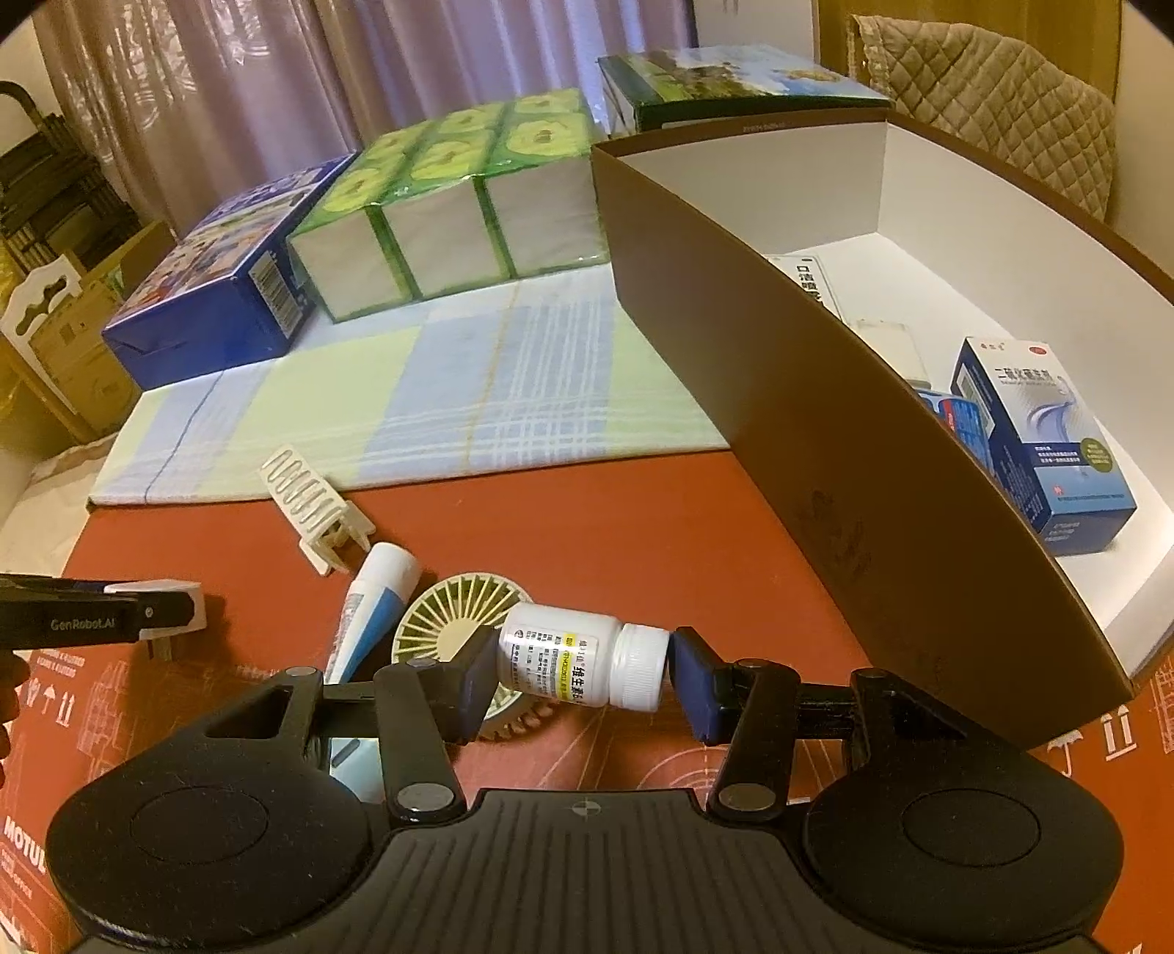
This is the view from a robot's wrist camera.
Between the small fan at pixel (446, 614) and the white pill bottle at pixel (556, 654), the one that lies farther from the camera is the small fan.
The longest visible dimension of the white pill bottle at pixel (556, 654) is 4.1 centimeters.
The range from the camera to the blue box at pixel (226, 299) is 35.3 centimeters.
The white pill bottle at pixel (556, 654) is roughly 2.3 centimeters across.
Measured point to point, the blue box at pixel (226, 299) and the white pill bottle at pixel (556, 654) are 41.4 centimeters apart.
